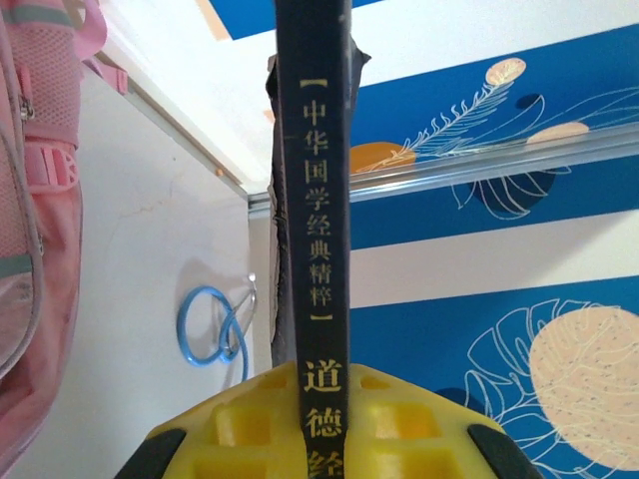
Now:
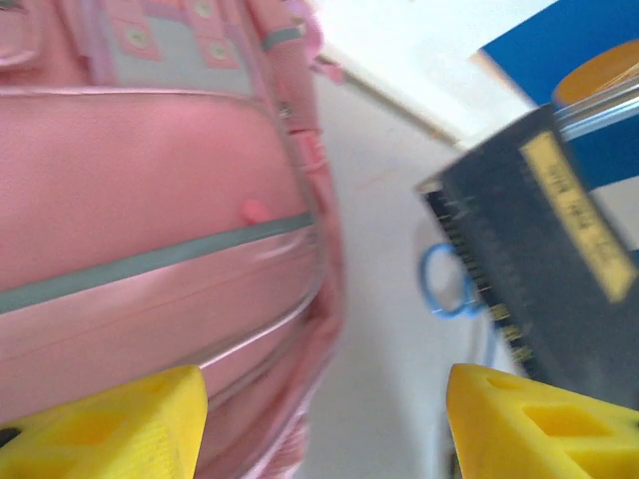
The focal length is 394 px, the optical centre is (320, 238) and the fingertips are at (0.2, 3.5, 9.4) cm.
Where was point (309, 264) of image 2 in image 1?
[13, 326]
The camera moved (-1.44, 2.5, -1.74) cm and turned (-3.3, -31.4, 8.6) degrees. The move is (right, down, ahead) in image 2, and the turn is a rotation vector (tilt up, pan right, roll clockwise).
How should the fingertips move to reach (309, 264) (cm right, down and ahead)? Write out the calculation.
Same point in image 1: (13, 326)
Lens distortion: small
With the camera's turn undone = (13, 326) rotated by (3.3, 31.4, -8.6) degrees = (287, 308)
Disparity in y = 308 − 264 = 44 px
Pixels from centre = 308 − 238 = 70 px
Depth = (focal length × move down − pixels from centre × move ahead) / disparity = (394 × 2.5 − 70 × (-1.74)) / 44 = (985 − (-121.8)) / 44 = 1106.8 / 44 = 25.2 cm
Right of the camera = (x − centre x) × depth / focal length = (309 − 320) × 25.2 / 394 = -0.7 cm
Down from the camera = (y − centre y) × depth / focal length = (264 − 238) × 25.2 / 394 = 1.7 cm
Offset = (right, down, depth) − fingertips = (-0.7, 1.7, 25.2) − (0.2, 3.5, 9.4) = (-0.9, -1.8, 15.8) cm
Would the fingertips close on that exact spot? no
